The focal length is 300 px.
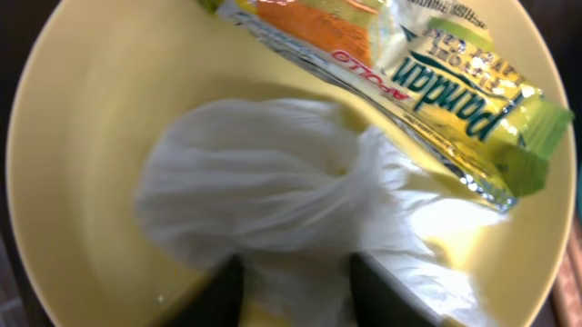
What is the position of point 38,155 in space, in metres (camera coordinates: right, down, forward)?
(-0.083, -0.003, 0.095)

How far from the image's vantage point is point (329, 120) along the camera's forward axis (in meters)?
0.110

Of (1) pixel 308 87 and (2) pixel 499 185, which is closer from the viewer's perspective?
(2) pixel 499 185

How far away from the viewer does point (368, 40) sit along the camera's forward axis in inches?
4.49

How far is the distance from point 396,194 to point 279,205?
0.130 ft

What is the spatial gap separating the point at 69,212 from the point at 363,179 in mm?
99

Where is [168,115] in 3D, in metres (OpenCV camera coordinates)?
(-0.048, -0.019, 0.114)

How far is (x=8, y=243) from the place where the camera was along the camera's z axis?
0.343ft

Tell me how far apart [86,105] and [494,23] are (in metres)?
0.153

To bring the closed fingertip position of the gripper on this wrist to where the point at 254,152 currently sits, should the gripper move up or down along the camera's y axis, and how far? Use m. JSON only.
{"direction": "up", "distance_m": 0.038}

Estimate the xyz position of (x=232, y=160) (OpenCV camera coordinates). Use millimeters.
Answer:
(-21, -1, 102)

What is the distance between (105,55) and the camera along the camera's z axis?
0.107 meters

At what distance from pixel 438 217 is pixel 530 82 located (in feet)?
0.187

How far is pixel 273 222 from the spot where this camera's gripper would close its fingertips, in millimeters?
16

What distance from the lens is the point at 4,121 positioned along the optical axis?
10.9 cm

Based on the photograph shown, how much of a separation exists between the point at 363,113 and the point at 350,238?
49 mm

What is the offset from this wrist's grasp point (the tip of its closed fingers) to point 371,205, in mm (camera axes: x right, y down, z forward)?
(27, -20, 1)

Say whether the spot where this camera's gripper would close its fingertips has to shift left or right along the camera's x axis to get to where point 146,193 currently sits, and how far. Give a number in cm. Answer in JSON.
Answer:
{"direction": "left", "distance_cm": 5.0}

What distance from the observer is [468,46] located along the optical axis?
0.104m

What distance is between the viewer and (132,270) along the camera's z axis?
4.01 inches

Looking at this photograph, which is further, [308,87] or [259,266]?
[308,87]

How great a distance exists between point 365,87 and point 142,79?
0.085m

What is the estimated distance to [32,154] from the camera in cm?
9.4

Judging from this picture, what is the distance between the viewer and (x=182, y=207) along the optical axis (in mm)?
99
